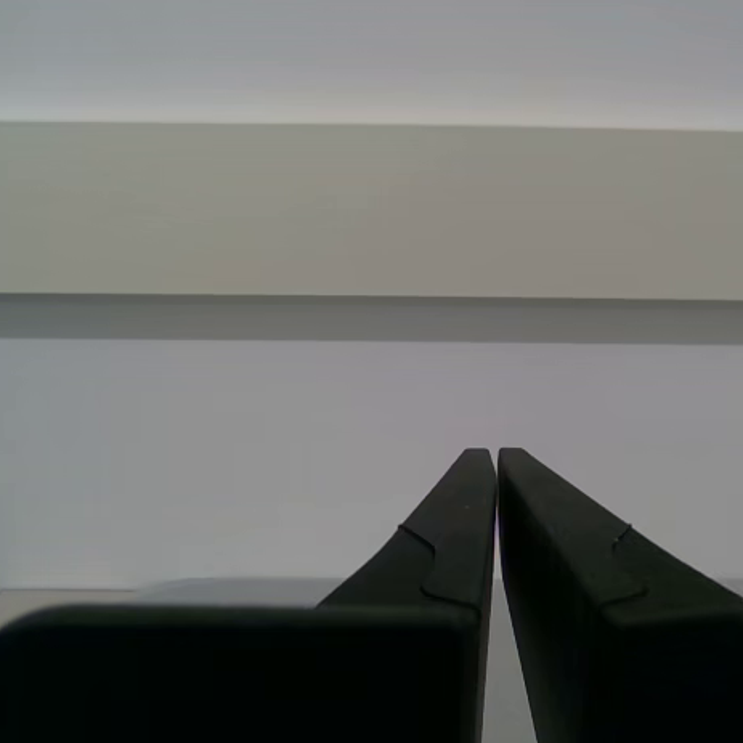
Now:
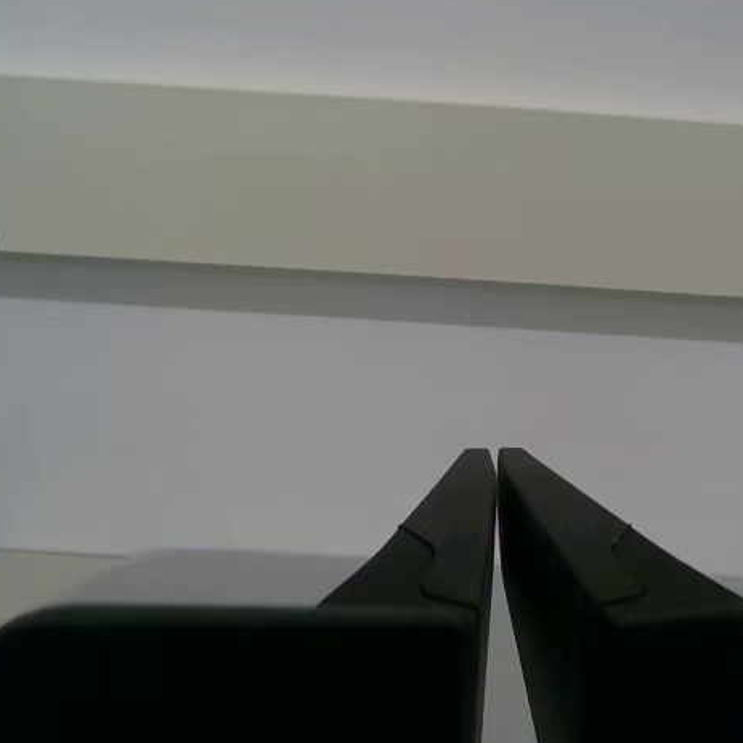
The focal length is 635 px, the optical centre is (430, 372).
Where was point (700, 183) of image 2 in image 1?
[684, 190]
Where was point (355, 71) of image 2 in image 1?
[338, 98]
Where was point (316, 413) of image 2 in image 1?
[317, 436]
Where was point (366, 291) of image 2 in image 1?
[360, 313]
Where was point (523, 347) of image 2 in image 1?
[519, 360]
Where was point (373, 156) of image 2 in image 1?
[359, 180]
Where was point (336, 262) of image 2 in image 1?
[328, 286]
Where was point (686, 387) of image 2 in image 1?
[683, 392]
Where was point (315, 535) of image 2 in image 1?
[322, 558]
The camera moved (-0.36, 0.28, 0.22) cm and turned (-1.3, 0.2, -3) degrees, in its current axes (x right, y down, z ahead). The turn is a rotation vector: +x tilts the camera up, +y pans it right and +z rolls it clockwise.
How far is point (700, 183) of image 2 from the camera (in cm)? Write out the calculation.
In image 1: (684, 190)
Lens distortion: small
Without the rotation = (684, 190) rotated by (1.3, -0.2, 3) degrees = (693, 188)
Disparity in x = 693 − 700 = -7 px, too small to triangulate
Depth ≈ 41.0 cm
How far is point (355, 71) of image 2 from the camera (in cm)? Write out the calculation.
In image 1: (338, 98)
Lens distortion: small
Without the rotation = (338, 98) rotated by (1.3, -0.2, 3) degrees = (350, 76)
Disparity in x = 350 − 355 = -5 px, too small to triangulate
Depth ≈ 42.4 cm
